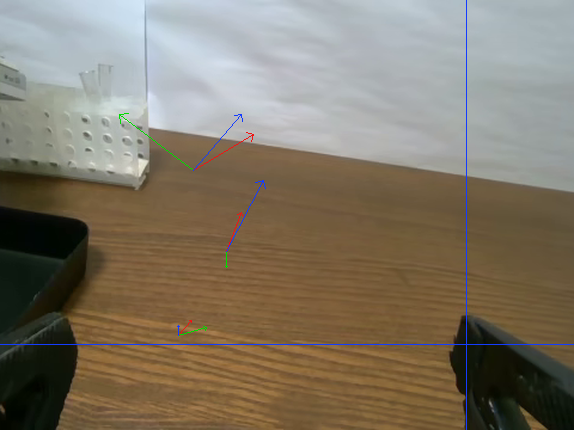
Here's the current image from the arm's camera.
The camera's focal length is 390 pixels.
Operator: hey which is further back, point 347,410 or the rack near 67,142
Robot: the rack near 67,142
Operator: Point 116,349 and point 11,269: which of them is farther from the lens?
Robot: Probably point 11,269.
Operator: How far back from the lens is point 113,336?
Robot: 28 cm or so.
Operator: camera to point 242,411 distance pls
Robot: About 25 cm.
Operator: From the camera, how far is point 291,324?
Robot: About 32 cm.
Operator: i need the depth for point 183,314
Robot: Close to 31 cm.
